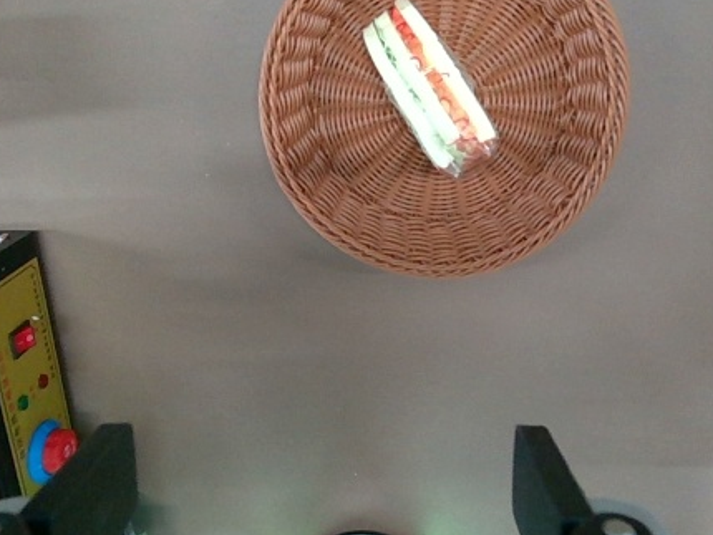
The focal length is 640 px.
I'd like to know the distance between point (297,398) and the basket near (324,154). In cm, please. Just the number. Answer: 26.2
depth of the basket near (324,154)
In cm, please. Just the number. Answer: 56.5
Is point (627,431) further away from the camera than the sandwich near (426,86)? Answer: Yep.
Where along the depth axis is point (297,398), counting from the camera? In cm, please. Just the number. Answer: 67.8
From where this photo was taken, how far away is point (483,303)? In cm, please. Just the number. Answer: 62.6
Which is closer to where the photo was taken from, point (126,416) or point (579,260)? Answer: point (579,260)
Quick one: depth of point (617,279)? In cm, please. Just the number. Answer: 60.8
